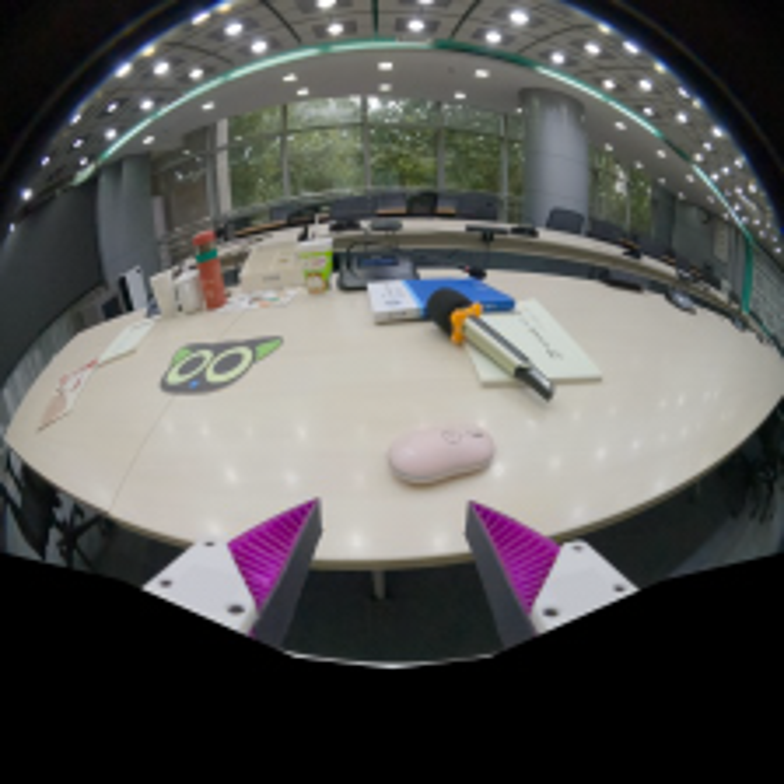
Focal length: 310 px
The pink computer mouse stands 3 cm high.
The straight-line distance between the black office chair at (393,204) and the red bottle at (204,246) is 436 cm.
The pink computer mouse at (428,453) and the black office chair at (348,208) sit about 285 cm from each other.
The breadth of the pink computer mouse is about 5 cm.
